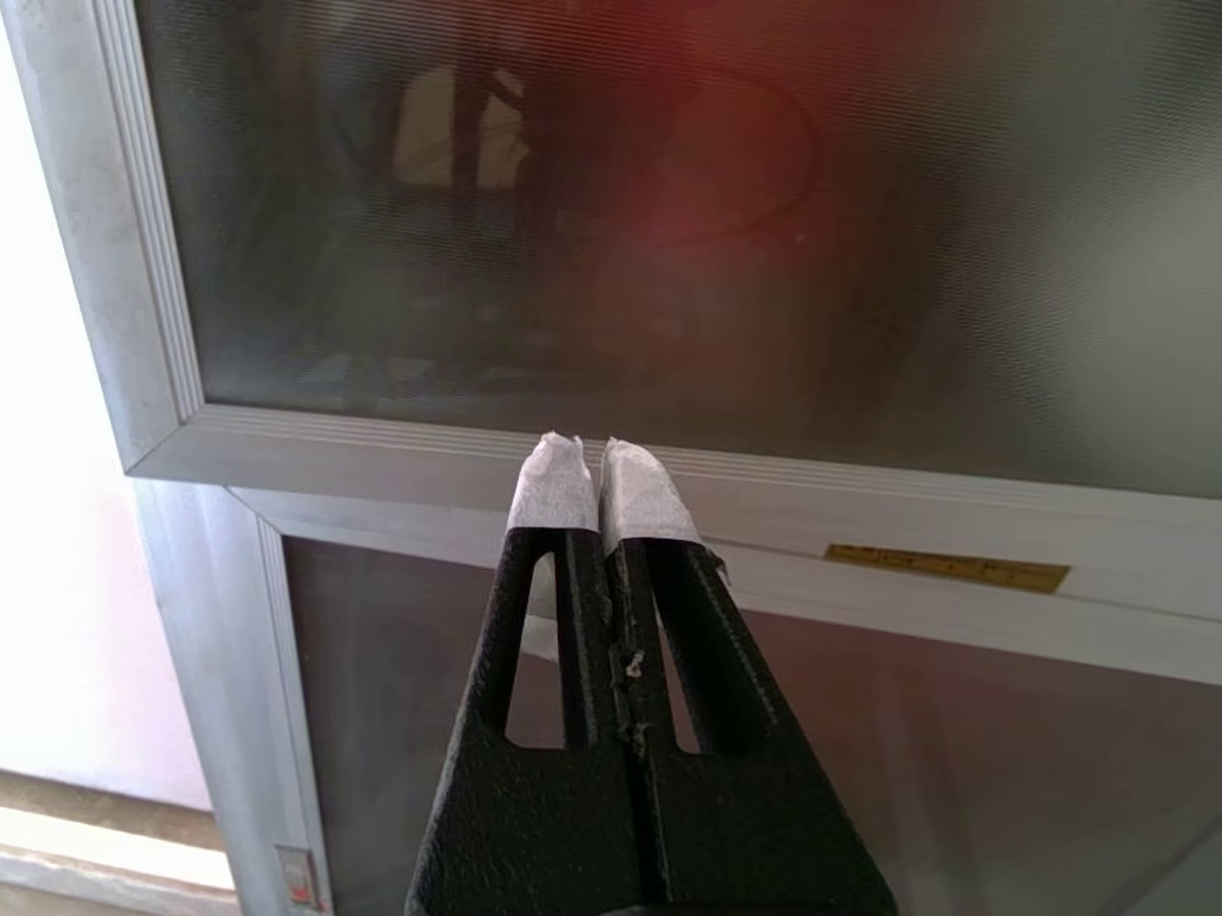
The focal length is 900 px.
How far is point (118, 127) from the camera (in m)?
0.329
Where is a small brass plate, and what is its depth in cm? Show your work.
Location: (945, 565)
Edges: (823, 557), (1064, 580)
Size in pixels = √((1064 − 823)² + (580 − 557)²) = 242 px
True size ≈ 9.9 cm
Depth = focal length × true size ÷ size in pixels = 900 × 9.9 ÷ 242 = 36.8 cm
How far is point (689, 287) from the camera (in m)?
0.341
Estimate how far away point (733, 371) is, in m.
0.362
